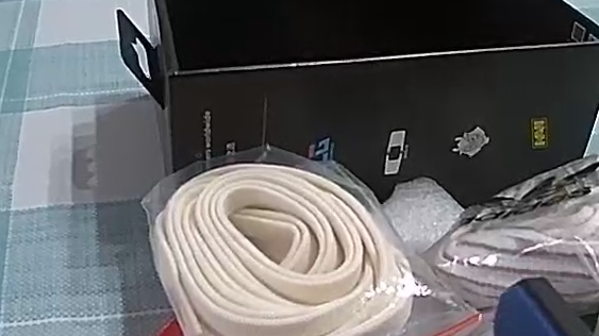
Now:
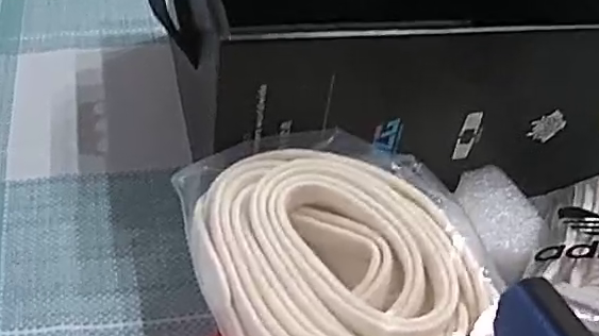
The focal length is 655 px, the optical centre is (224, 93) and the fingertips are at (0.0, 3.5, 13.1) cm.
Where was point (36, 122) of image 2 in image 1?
[37, 164]
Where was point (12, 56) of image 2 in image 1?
[18, 113]
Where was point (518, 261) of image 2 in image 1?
[442, 247]
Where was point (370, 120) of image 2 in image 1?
[305, 140]
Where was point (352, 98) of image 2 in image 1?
[286, 120]
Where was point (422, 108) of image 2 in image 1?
[351, 129]
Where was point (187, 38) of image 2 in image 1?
[155, 85]
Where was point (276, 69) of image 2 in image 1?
[217, 98]
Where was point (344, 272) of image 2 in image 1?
[272, 250]
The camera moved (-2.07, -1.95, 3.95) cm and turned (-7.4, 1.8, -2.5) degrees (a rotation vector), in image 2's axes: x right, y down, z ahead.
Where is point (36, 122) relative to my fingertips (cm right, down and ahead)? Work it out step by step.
In image 1: (37, 164)
Lens distortion: small
With the camera's turn undone = (37, 164) rotated by (7.4, -1.8, 2.5) degrees = (14, 71)
Parallax in y = 71 − 122 = -51 px
Pixels from centre = 71 − 93 = -22 px
Depth = (focal length × move down − pixels from centre × move ahead) / parallax = (655 × (-1.95) − (-22) × 3.95) / (-51) = (-1277.25 − (-86.9)) / (-51) = -1190.35 / (-51) = 23.3 cm
Right of the camera ≈ -6.9 cm
Down from the camera ≈ 1.1 cm
From the fingertips = (right, down, depth) − fingertips = (-6.9, 1.1, 23.3) − (0.0, 3.5, 13.1) = (-6.9, -2.4, 10.2) cm
If I closed now, would that point be between the fingertips? no
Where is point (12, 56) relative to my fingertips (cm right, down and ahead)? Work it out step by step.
In image 1: (18, 113)
Lens distortion: small
With the camera's turn undone = (18, 113) rotated by (7.4, -1.8, 2.5) degrees = (-5, 18)
Parallax in y = 18 − 56 = -38 px
Pixels from centre = 18 − 93 = -75 px
Depth = (focal length × move down − pixels from centre × move ahead) / parallax = (655 × (-1.95) − (-75) × 3.95) / (-38) = (-1277.25 − (-296.25)) / (-38) = -981 / (-38) = 25.8 cm
Right of the camera ≈ -8.7 cm
Down from the camera ≈ -1.5 cm
From the fingertips = (right, down, depth) − fingertips = (-8.7, -1.5, 25.8) − (0.0, 3.5, 13.1) = (-8.7, -5.0, 12.7) cm
If I closed now, would that point be between the fingertips? no
